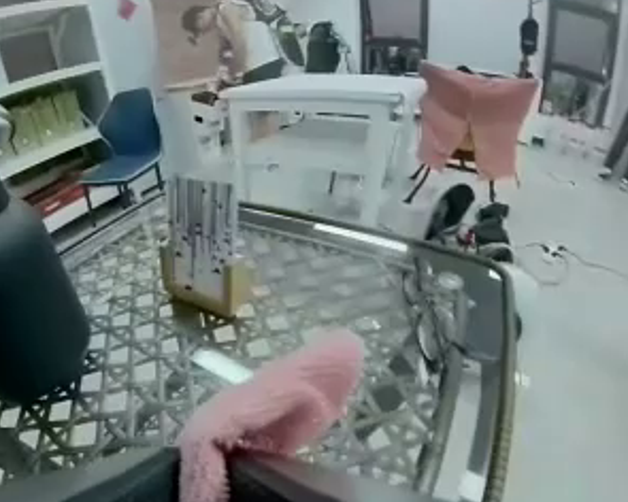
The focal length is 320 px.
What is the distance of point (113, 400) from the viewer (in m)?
0.229

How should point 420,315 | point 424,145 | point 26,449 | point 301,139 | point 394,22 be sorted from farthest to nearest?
1. point 394,22
2. point 424,145
3. point 301,139
4. point 420,315
5. point 26,449

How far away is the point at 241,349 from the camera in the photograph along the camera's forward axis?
304 mm

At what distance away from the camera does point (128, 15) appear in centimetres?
170.5

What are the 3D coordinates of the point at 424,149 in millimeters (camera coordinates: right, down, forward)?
(671, -596, 1981)

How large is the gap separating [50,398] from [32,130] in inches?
84.67

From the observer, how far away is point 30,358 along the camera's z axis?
0.180 meters

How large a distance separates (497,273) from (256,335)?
12.64 inches

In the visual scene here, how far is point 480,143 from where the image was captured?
1.788 metres

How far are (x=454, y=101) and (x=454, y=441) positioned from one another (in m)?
1.843

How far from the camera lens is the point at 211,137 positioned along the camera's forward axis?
9.606 ft

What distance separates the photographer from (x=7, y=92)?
111.1 centimetres

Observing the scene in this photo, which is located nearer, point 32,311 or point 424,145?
point 32,311

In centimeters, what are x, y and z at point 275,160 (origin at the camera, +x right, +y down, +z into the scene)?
(-12.8, -32.9, 116.8)

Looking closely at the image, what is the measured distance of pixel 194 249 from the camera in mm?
327

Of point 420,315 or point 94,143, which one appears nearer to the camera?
point 420,315

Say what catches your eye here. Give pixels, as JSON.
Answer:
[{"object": "cloth", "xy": [245, 417]}]

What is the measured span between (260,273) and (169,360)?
0.556 feet
